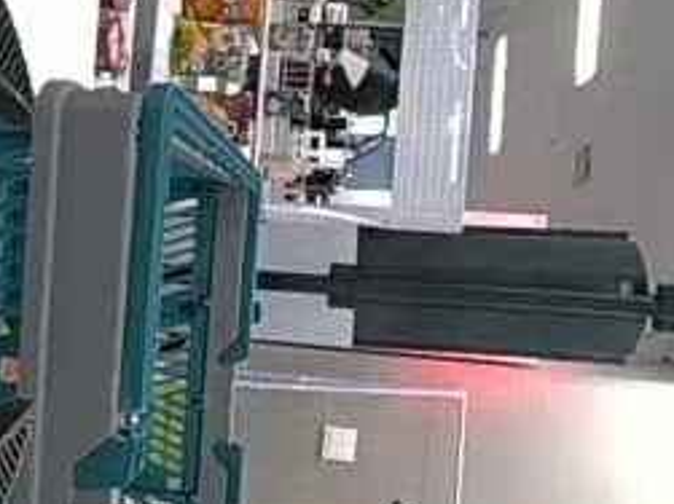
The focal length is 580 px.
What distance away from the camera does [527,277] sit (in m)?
1.498

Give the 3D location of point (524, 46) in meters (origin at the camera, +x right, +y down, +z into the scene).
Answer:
(1.739, -1.934, 5.755)

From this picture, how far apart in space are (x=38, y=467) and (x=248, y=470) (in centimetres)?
212.8

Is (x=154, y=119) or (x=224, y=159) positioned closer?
(x=154, y=119)

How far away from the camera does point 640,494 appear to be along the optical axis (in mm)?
2208

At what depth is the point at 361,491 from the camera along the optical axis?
2213mm

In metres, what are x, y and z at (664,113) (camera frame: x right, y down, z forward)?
(1.724, -0.736, 3.341)

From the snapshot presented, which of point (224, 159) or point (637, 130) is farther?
point (637, 130)

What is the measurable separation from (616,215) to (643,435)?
1774mm

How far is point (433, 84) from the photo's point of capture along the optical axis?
1.622 meters

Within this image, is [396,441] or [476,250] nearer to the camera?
[476,250]

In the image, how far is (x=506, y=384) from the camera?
223.0 centimetres

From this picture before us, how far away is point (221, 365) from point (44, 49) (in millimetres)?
388

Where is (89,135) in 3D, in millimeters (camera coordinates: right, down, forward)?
(-114, -54, 257)

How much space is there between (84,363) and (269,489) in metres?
2.159

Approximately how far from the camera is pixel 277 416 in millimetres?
2237

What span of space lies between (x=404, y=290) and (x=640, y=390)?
1251mm

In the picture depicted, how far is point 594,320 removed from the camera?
59.88 inches

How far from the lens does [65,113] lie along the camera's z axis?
0.844 feet

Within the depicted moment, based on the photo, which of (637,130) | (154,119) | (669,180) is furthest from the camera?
(637,130)

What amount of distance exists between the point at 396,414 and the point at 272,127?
1246 millimetres

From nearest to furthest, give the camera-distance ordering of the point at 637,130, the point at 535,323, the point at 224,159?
the point at 224,159 < the point at 535,323 < the point at 637,130

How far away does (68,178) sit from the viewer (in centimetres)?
25.6
